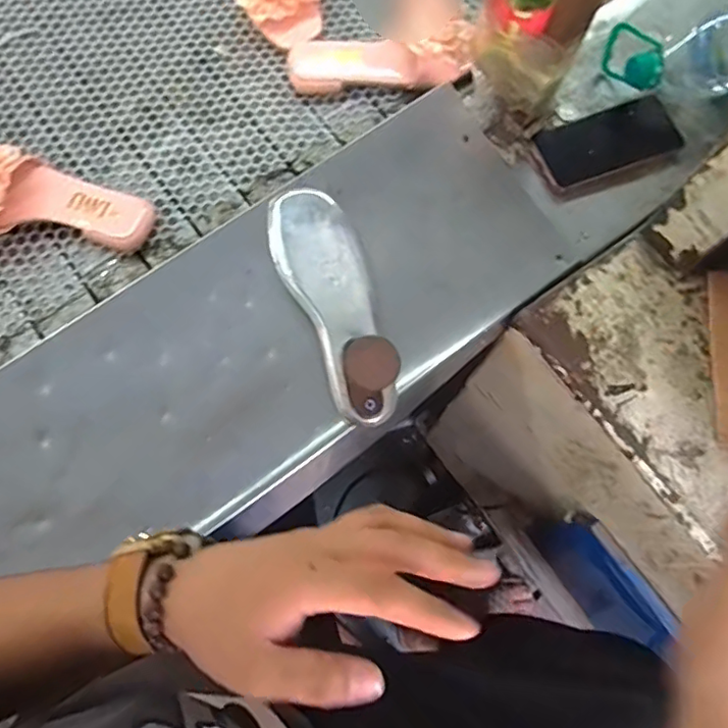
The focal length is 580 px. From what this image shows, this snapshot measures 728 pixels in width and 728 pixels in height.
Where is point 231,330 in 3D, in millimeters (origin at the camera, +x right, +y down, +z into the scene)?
(-130, -33, 571)

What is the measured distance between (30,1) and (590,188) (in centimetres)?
72.1

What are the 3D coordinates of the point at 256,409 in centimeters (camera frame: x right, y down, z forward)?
(-10.4, 4.4, 56.2)

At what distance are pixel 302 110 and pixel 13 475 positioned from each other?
498 millimetres

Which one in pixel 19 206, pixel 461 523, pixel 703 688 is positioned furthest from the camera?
pixel 461 523

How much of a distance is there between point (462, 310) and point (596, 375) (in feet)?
0.480

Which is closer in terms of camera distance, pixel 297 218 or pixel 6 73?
pixel 297 218

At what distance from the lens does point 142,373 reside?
55.3cm

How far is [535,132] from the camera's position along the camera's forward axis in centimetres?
64.4

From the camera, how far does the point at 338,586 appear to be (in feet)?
0.978

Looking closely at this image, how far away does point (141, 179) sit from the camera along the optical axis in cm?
66.0

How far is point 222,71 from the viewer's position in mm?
709

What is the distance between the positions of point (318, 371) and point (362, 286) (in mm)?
96

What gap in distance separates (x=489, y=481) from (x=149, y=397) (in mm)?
644

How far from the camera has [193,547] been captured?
0.357m

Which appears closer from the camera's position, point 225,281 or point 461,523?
point 225,281

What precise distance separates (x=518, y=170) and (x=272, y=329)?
1.071ft

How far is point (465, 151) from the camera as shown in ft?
2.067

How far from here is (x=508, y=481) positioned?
0.924 metres

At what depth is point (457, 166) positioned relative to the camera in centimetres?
62.6

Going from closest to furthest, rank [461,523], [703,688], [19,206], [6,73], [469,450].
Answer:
1. [703,688]
2. [19,206]
3. [6,73]
4. [469,450]
5. [461,523]

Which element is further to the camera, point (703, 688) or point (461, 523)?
point (461, 523)

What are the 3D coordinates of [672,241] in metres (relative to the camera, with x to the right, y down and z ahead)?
(0.306, -0.122, 0.575)
